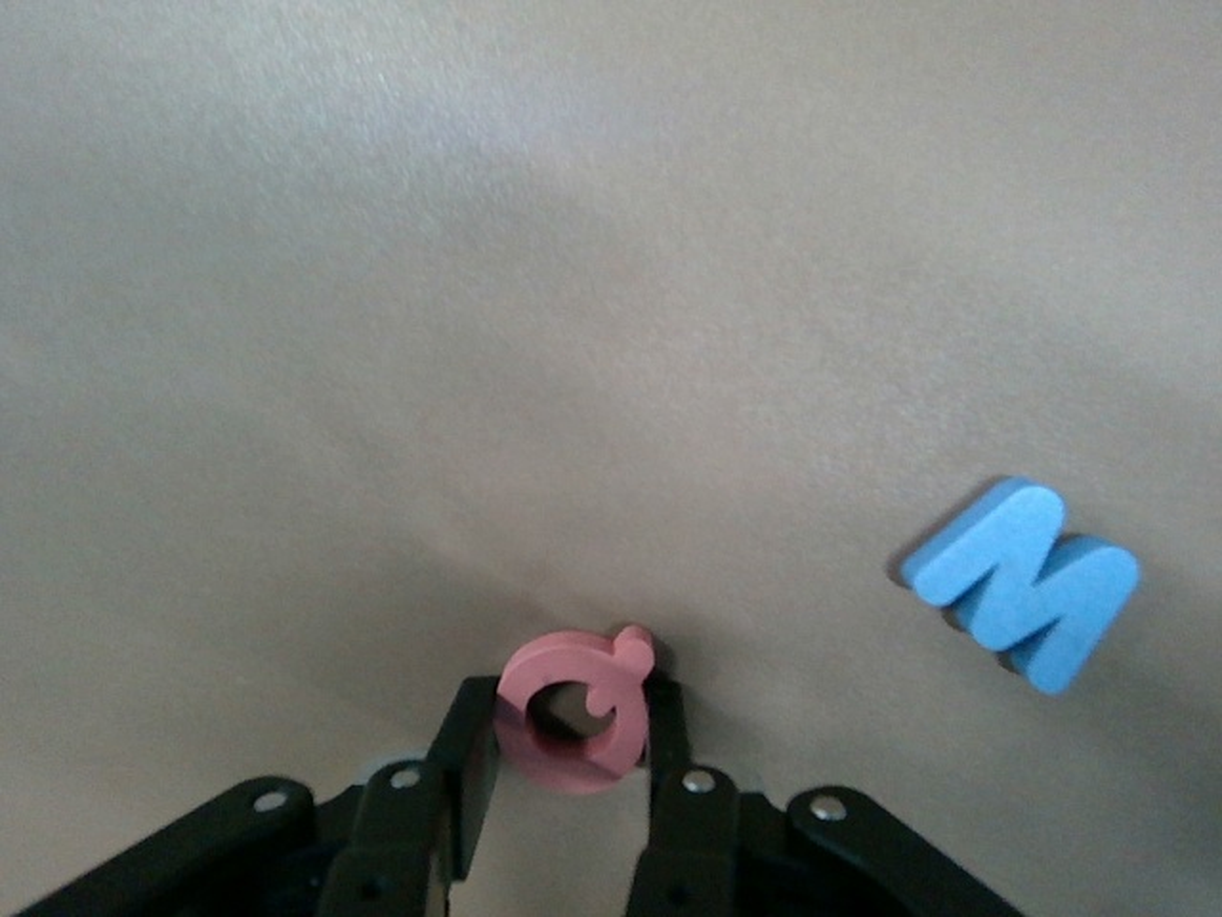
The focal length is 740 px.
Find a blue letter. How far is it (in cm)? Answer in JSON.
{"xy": [1033, 597], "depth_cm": 14.1}
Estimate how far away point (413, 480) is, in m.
0.148
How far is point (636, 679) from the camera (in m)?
0.146
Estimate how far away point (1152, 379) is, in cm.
14.1
